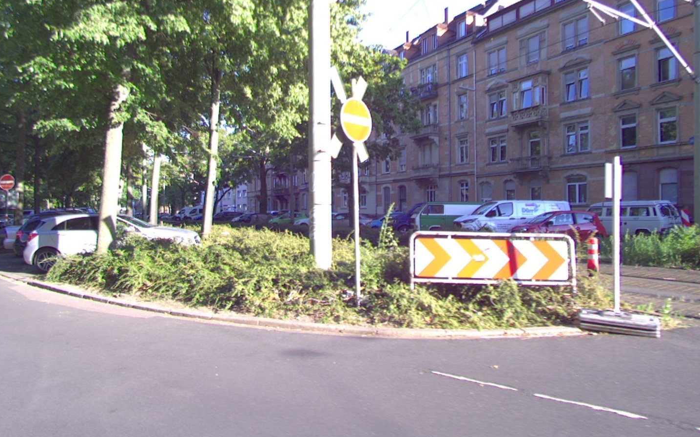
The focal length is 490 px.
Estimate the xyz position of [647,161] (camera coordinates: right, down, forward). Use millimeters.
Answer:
(17957, -3366, 29879)

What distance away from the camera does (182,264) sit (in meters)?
9.01

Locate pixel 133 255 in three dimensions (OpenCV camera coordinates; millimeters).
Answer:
(-4156, 692, 9245)

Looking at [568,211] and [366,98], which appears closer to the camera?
[366,98]

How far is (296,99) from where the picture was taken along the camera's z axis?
11.3 metres

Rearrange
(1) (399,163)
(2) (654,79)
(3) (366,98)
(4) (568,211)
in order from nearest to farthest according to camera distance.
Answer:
(3) (366,98), (4) (568,211), (2) (654,79), (1) (399,163)

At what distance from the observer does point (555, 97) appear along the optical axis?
35033mm

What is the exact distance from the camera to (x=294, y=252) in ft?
29.2

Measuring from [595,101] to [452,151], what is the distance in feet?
45.3

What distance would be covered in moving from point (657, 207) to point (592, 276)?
20205mm

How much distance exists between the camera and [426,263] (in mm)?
6607

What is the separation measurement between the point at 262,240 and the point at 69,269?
4.34 meters

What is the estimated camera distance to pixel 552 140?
3541 cm

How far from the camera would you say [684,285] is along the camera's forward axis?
858 centimetres

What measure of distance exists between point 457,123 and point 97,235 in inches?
1435

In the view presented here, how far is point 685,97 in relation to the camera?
2792cm

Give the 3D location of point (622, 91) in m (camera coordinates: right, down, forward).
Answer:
(17.17, -7.78, 30.96)

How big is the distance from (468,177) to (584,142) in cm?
1080

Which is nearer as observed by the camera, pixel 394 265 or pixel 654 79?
pixel 394 265

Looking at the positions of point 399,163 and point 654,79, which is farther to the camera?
point 399,163

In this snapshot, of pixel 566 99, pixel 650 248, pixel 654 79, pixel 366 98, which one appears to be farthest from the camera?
pixel 566 99

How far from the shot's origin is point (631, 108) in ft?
100

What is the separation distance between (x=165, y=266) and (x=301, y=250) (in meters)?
2.48
